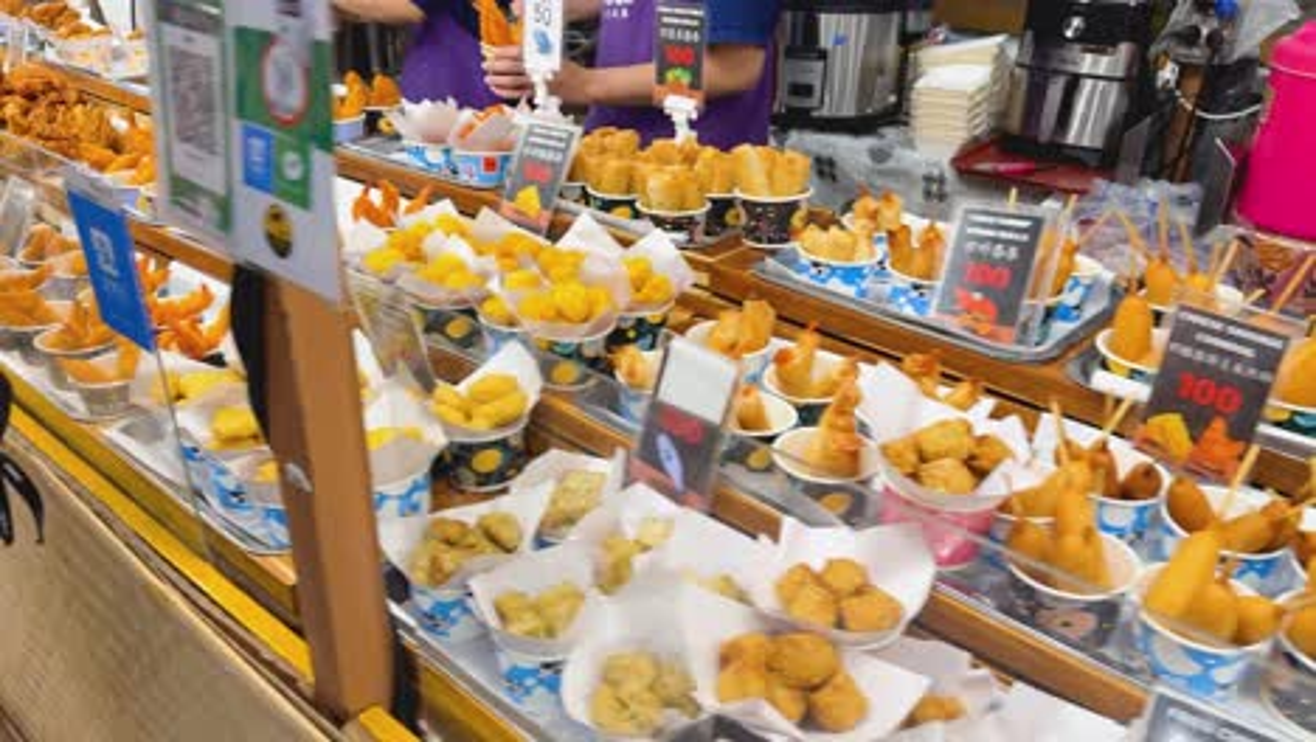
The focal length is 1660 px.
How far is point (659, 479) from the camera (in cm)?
142.8
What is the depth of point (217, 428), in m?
1.54
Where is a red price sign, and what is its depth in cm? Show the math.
Location: (1210, 392)
Endpoints: (1182, 465), (1238, 319)
Span in the image = √((1238 − 1182)² + (465 − 319)²) = 156 px
Actual span ≈ 14.0 cm
Depth = focal length × actual span / span in the image = 1660 × 14.0 / 156 = 149.0 cm
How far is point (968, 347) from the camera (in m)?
1.77
